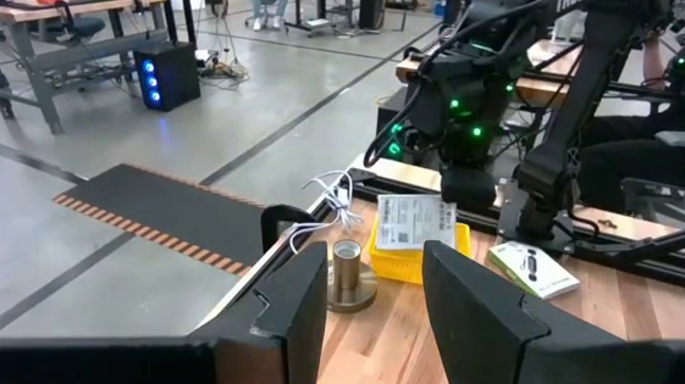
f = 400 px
Need to know the nearer one: the spot at 187,103 or the spot at 56,263. Use a full sentence.
Of the spot at 187,103 and the spot at 56,263, nearest the camera position is the spot at 56,263.
How far do you reckon the spot at 648,99 is from the spot at 104,94 (m)? Use a full sentence.
Taking depth into account, the spot at 648,99 and the spot at 104,94 are 4.36 meters apart.
Give me the depth of the spot at 648,99. (in m) Use a full sentence.
Measured from the camera, the spot at 648,99 is 1.55 meters away.
